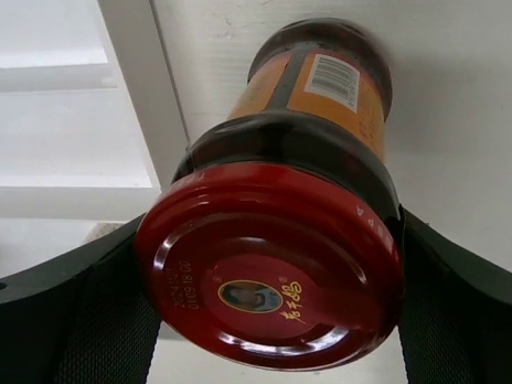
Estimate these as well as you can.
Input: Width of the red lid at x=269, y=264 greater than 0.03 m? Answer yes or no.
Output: yes
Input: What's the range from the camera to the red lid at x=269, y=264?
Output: roughly 0.096 m
